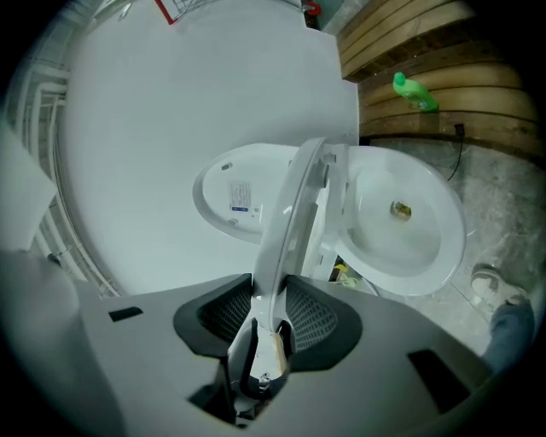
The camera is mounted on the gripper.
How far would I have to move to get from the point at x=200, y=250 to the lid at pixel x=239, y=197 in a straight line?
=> around 0.447m
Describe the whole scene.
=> A wide-angle view from above shows a white toilet with its lid and seat raised, in a room with a white wall, pipes on the left and a grey floor on the right. A green bottle rests on wooden boards near the top right, and someone's shoe and trouser leg show at the lower right. Two dark gripper fingers reach in from the bottom of the picture.
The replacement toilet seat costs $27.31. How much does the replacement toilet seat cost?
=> The replacement toilet seat costs $27.31.
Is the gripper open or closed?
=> It looks open.
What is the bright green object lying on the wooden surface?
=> It is a green plastic bottle.
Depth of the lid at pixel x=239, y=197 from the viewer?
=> around 0.581m
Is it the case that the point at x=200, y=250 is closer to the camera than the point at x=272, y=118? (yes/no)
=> no
